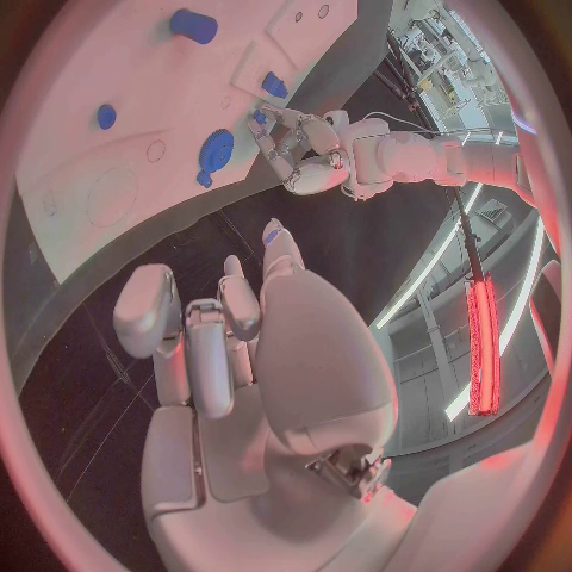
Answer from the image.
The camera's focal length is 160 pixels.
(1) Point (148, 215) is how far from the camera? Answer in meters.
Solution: It's roughly 0.179 meters from the lens.
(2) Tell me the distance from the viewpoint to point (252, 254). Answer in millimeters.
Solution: Its depth is about 984 millimeters.
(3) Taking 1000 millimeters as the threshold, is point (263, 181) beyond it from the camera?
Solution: No.
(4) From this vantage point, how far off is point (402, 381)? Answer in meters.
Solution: It's roughly 2.168 meters from the lens.
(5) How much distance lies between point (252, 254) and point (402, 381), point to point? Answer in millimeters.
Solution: About 3035 millimeters.
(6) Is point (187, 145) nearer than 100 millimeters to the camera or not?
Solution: No.
